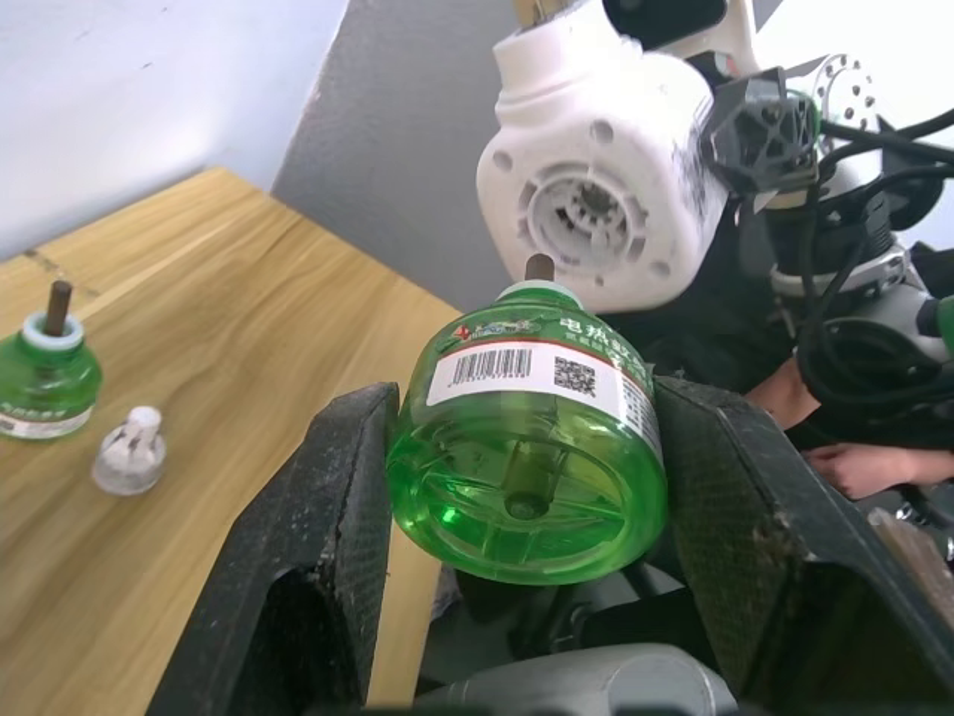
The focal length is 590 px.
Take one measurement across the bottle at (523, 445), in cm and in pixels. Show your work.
Physical size ≈ 4.7 cm
Edge pixels: (428, 344), (633, 561)
Size in pixels = √((633 - 428)² + (561 - 344)²) = 299 px
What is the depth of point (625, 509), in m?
0.086
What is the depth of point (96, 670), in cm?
23.6
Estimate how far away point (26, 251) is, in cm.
34.3
